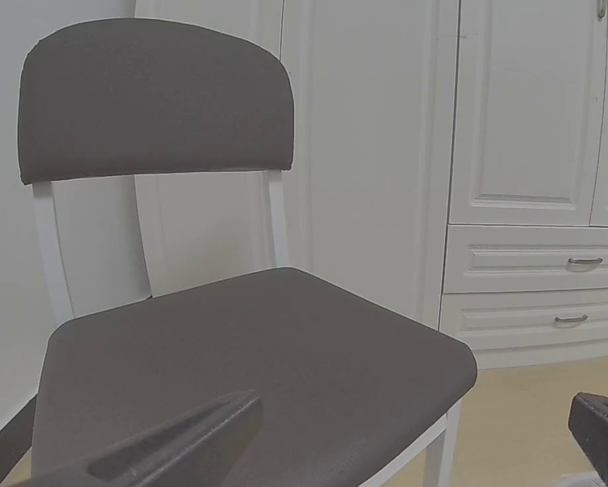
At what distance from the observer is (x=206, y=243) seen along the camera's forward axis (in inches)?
35.07

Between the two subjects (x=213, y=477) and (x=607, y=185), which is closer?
(x=213, y=477)

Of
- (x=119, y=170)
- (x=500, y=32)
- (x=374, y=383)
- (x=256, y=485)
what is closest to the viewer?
(x=256, y=485)

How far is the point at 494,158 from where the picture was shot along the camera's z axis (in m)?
0.690

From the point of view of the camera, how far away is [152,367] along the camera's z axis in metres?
0.320

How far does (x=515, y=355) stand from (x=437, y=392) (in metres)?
0.785

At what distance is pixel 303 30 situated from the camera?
0.699m

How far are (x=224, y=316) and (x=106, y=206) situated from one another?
33.96 inches

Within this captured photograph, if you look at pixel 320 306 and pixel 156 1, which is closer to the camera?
pixel 320 306

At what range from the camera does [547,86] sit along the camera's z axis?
0.611m

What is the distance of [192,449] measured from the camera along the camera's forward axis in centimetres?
7.4

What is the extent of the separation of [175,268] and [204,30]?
629mm

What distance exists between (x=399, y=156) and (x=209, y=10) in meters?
0.570

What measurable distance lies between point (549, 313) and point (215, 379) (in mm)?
884

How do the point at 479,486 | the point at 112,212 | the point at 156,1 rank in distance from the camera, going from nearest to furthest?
1. the point at 479,486
2. the point at 156,1
3. the point at 112,212

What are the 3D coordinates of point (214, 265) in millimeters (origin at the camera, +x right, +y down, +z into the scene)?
(-231, 56, 907)

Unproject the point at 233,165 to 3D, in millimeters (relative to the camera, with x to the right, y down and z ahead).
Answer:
(-107, -114, 518)

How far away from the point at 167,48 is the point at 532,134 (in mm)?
751

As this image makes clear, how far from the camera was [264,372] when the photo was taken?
1.015ft

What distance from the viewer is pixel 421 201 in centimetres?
75.8

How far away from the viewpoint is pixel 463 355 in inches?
11.83

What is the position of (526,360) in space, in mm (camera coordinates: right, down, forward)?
(635, 362, 837)

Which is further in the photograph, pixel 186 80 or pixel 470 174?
pixel 470 174
